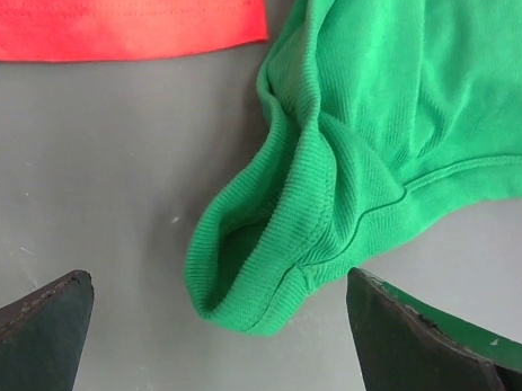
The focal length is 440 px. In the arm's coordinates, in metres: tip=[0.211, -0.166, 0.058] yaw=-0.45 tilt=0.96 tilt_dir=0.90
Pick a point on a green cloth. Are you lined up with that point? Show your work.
Green cloth: at (413, 82)
Going straight down, the gripper lands at: (205, 277)
Offset right in the picture ≈ 0.094 m
Offset up in the picture ≈ 0.083 m
Picture right, in the arm's axes = (cos(yaw), sin(yaw)) = (cos(-0.45), sin(-0.45)) = (0.900, -0.435)
Picture up, in the arm's axes = (-sin(yaw), cos(yaw)) = (0.435, 0.900)
Move = offset right × picture right + offset up × picture up = 0.094 × (0.900, -0.435) + 0.083 × (0.435, 0.900) = (0.121, 0.034) m
Target = tip + move = (0.211, -0.166) + (0.121, 0.034) = (0.332, -0.132) m
Length of the move = √(0.121² + 0.034²) = 0.126 m
Lined up (within 0.02 m)? 0.126 ≥ 0.02, so no
